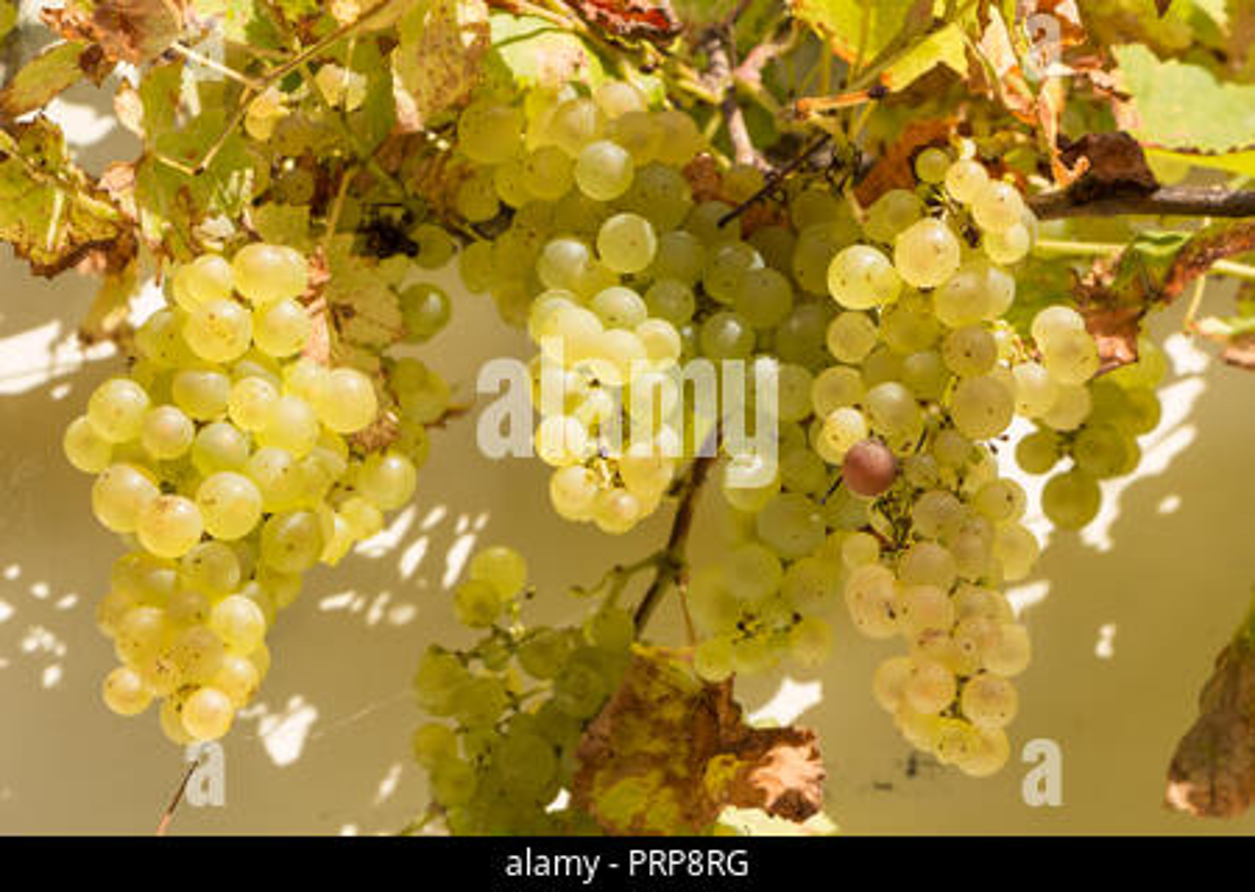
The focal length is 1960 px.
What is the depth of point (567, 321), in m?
0.425
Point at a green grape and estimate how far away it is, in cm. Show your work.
Pixel: (790, 525)
Endpoints: (762, 511), (821, 542)
Size in pixels = √((821 − 762)² + (542 − 511)²) = 67 px
True size ≈ 1.5 cm
Depth = focal length × true size / size in pixels = 1960 × 1.5 / 67 = 43.9 cm
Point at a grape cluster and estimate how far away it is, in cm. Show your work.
Pixel: (916, 458)
Endpoints: (877, 698), (966, 163)
Size in pixels = √((966 − 877)² + (698 − 163)²) = 542 px
True size ≈ 11.9 cm
Depth = focal length × true size / size in pixels = 1960 × 11.9 / 542 = 43.0 cm
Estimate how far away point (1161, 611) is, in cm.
56.1
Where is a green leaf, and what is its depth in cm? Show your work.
Pixel: (542, 54)
Endpoints: (495, 37), (603, 73)
Size in pixels = √((603 − 495)² + (73 − 37)²) = 114 px
True size ≈ 2.7 cm
Depth = focal length × true size / size in pixels = 1960 × 2.7 / 114 = 46.4 cm
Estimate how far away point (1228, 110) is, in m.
0.503
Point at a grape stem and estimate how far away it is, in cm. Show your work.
Pixel: (676, 544)
Endpoints: (640, 634), (706, 455)
Size in pixels = √((706 − 640)² + (634 − 455)²) = 191 px
True size ≈ 5.0 cm
Depth = focal length × true size / size in pixels = 1960 × 5.0 / 191 = 51.3 cm
